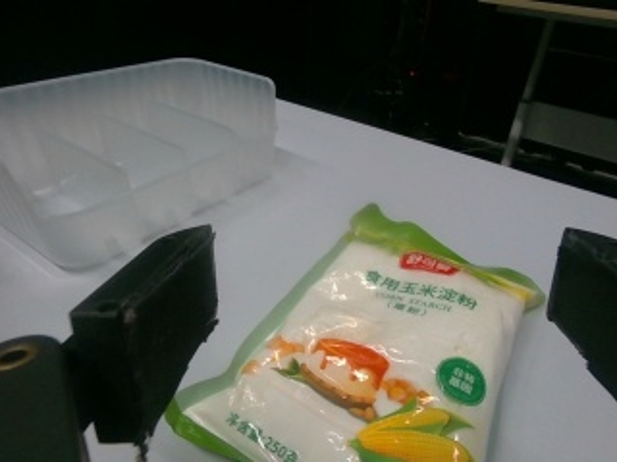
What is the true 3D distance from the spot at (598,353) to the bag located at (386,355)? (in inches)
I get 5.7 inches.
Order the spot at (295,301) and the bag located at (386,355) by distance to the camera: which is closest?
I'd say the bag located at (386,355).
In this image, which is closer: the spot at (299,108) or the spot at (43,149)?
The spot at (43,149) sits closer.
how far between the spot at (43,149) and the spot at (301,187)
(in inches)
Somewhere around 8.9 inches.
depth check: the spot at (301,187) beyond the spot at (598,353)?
Yes.
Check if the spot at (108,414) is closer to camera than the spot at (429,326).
Yes.
